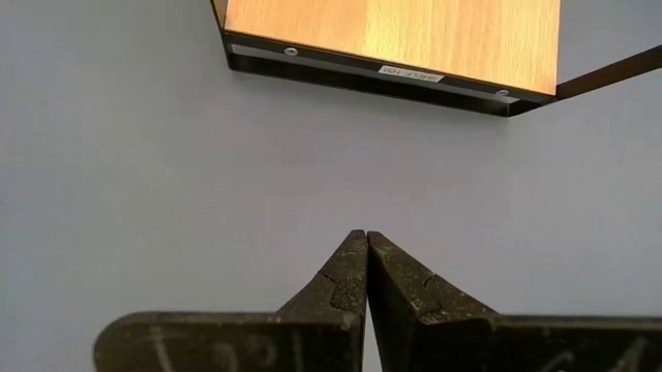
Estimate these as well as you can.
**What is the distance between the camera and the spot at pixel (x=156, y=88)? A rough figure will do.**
8 in

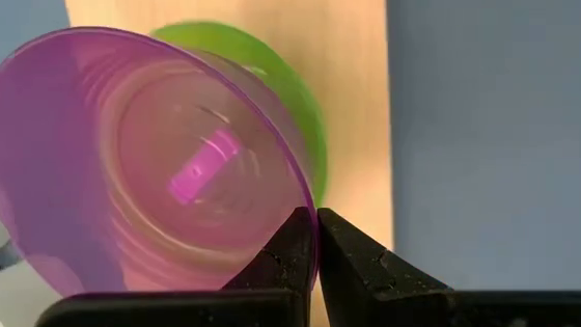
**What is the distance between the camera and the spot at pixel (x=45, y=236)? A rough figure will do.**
5 in

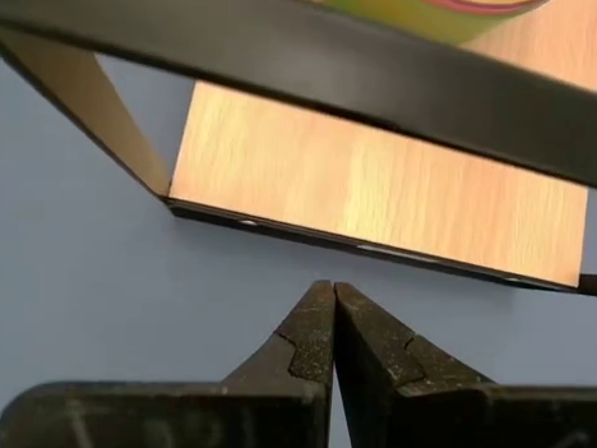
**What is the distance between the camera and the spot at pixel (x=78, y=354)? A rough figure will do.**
8 in

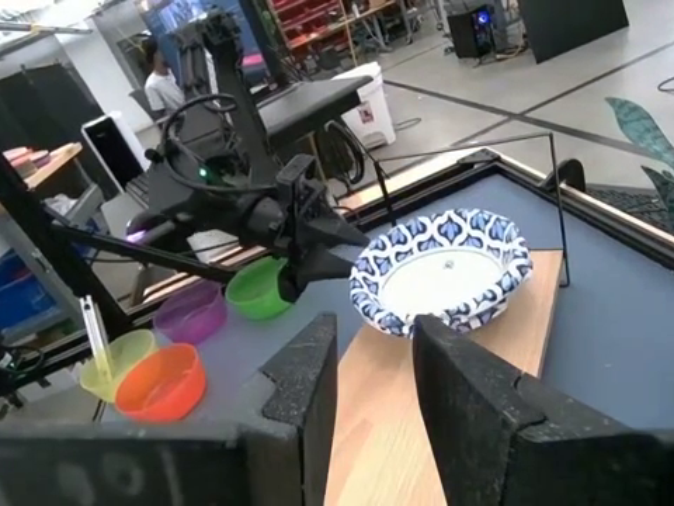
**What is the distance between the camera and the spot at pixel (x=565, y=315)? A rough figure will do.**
20 in

